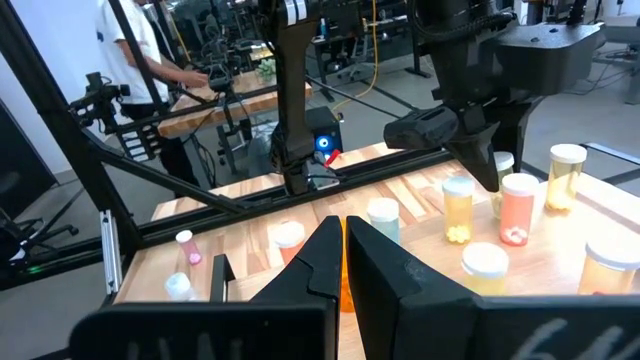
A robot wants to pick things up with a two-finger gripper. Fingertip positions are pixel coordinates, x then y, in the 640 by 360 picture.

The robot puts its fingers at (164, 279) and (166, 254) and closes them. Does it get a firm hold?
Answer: No

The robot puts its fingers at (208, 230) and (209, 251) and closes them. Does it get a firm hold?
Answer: No

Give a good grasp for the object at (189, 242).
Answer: [[177, 254], [202, 241]]

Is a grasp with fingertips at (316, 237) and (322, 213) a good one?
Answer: No

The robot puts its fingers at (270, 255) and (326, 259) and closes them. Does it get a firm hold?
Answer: Yes

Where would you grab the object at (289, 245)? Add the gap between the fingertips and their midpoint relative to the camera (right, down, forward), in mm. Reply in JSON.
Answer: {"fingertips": [[270, 267], [322, 249]], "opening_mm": 48, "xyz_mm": [-19, 71, 288]}

